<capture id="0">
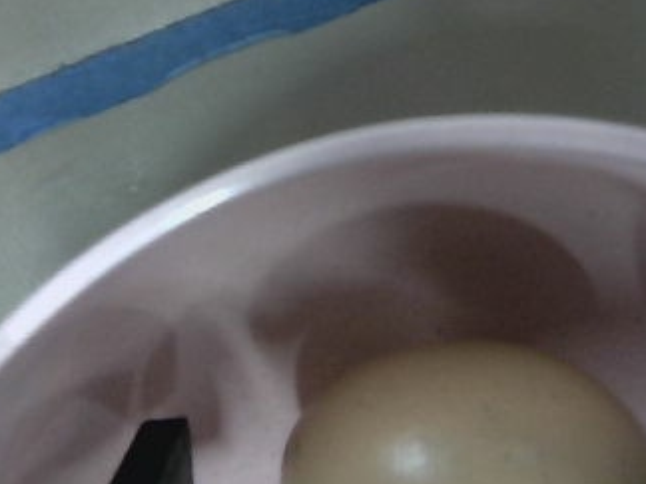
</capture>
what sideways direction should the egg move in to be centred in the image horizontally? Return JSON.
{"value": "left"}
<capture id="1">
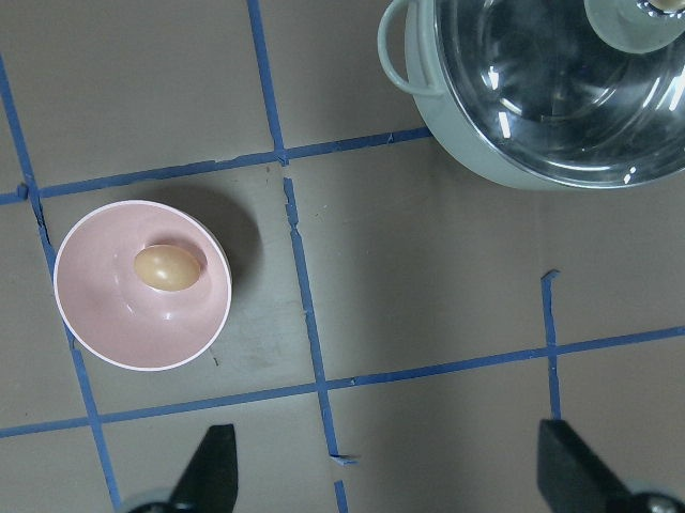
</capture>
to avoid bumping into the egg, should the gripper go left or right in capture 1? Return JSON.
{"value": "right"}
